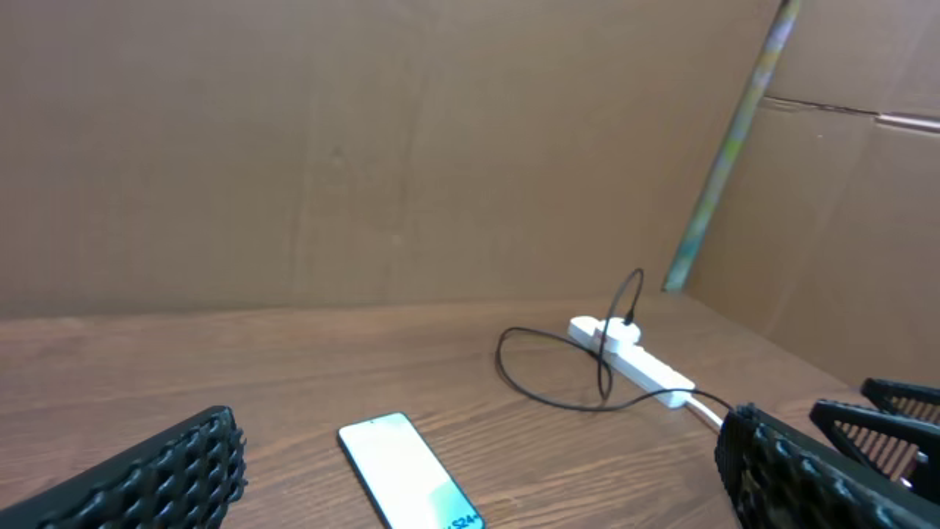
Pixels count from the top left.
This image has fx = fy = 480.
I need to know whether the phone is less than 20cm from the hand's fingertips. Yes or no?
No
